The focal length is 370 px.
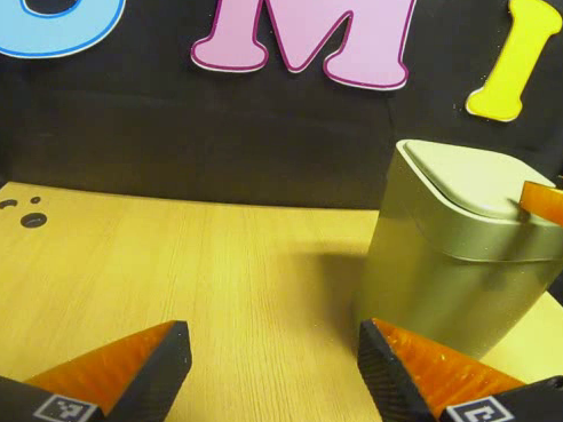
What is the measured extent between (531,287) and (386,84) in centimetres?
40.8

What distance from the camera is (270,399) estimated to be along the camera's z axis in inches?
14.61

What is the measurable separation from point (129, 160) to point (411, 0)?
1.868 ft

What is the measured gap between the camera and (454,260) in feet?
0.96

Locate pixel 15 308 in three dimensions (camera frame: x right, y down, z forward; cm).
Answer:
(-37.0, 17.1, 40.2)

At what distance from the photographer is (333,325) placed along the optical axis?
0.49 metres

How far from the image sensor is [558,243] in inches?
11.16

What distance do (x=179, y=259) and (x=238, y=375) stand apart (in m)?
0.25

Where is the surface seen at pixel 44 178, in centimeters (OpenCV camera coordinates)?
(-47.6, -5.9, 62.3)

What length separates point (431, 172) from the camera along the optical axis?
0.33 metres

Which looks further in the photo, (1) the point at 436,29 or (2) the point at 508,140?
(2) the point at 508,140

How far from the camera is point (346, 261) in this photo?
0.63m

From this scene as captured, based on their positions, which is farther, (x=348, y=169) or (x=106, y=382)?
(x=348, y=169)

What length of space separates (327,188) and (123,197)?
0.42 m

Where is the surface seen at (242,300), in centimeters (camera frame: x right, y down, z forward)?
(-5.6, 14.9, 51.7)

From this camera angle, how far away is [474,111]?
590mm

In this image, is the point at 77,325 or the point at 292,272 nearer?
the point at 77,325

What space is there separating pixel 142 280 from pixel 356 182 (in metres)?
0.43

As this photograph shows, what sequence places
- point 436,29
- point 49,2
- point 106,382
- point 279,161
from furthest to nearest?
point 279,161 > point 436,29 > point 49,2 > point 106,382

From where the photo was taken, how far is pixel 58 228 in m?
0.58

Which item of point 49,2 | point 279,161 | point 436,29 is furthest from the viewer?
point 279,161

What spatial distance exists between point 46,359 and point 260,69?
551 mm

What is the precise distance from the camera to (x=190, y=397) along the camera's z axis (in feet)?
1.17
